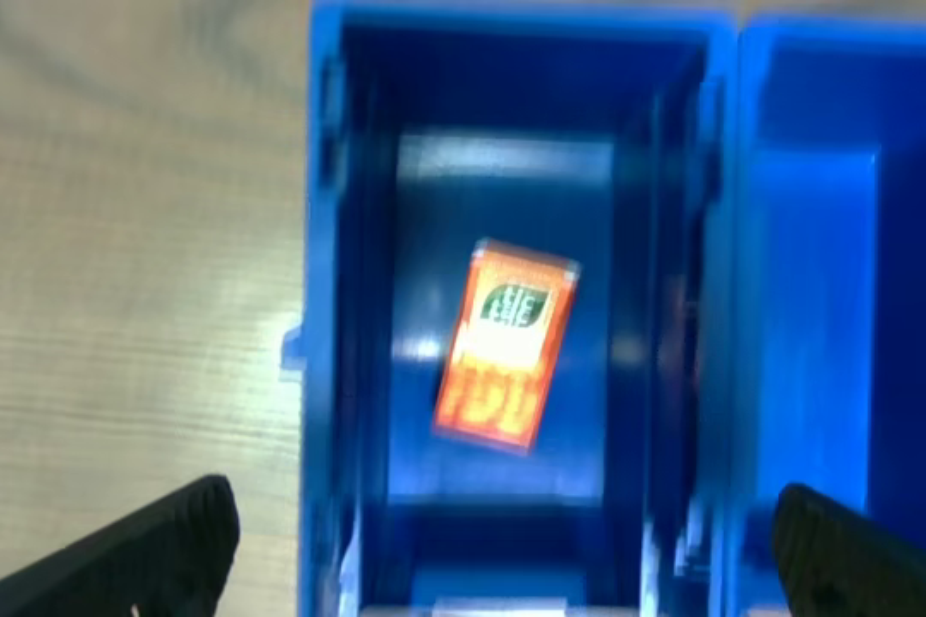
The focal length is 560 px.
Looking at the image, is the blue tray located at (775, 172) situated on the gripper's left or right? Reply in plain English.
The blue tray? right.
Compute the distance between the fingertips and the orange box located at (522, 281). Reply in plain English.
About 3.9 inches.
In the direction the gripper is pointing, how far off is the blue tray? Reply in plain English.
The blue tray is 5.9 inches ahead.
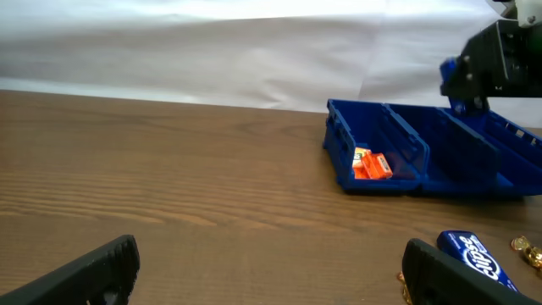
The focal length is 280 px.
Looking at the image, is the blue tray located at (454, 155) situated on the gripper's left or right? Reply in plain English.
The blue tray? right.
Compute the distance between the fingertips and the gold candy located at (522, 245). Reply in plain English.
About 14.9 inches.
In the direction the gripper is pointing, how far off is the blue tray? Reply in plain English.
The blue tray is 13.0 inches ahead.
